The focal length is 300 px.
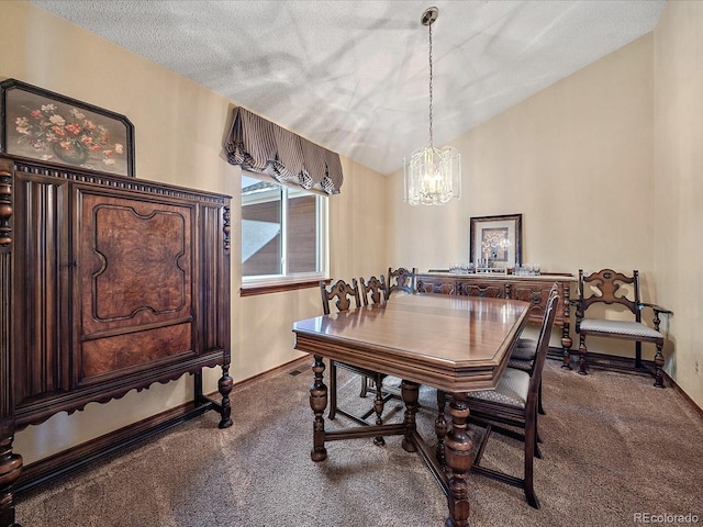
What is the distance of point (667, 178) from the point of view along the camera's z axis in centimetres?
282

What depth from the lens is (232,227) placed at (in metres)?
2.66

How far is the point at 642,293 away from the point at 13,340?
5002 mm

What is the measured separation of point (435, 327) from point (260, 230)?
88.8 inches

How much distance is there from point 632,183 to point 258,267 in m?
4.15

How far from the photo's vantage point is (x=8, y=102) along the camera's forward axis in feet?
5.01

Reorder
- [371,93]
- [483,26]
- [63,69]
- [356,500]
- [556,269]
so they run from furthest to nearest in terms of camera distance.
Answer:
1. [556,269]
2. [371,93]
3. [483,26]
4. [63,69]
5. [356,500]

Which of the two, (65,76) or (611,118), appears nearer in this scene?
(65,76)

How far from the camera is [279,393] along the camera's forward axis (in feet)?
8.48

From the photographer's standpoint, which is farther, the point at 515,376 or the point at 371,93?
the point at 371,93

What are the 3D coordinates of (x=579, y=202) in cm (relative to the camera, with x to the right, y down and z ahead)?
(269, -72, 350)

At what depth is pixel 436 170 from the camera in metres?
2.42

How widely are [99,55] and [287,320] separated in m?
2.51

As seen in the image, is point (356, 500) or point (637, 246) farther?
point (637, 246)

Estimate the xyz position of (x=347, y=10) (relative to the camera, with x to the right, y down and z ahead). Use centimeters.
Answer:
(-3, -175, 205)

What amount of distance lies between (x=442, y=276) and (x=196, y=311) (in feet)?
9.39

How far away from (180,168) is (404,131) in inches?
107

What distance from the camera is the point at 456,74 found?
117 inches

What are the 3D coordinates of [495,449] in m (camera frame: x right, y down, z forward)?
(0.90, 1.15, 1.84)

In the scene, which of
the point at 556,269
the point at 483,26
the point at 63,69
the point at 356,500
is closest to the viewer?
the point at 356,500

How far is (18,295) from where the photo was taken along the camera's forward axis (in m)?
1.28

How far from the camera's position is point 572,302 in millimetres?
3301

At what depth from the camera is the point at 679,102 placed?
2.57m
